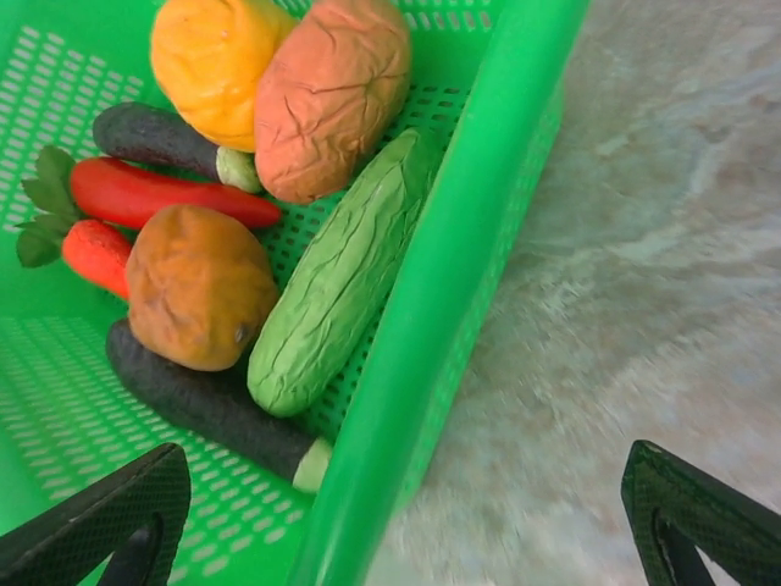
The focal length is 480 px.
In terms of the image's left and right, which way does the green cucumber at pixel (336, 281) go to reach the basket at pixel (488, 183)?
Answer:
Right.
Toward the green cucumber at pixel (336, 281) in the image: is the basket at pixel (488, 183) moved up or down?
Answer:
Down.
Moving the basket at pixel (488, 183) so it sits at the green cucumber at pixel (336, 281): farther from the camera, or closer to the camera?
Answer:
Farther.
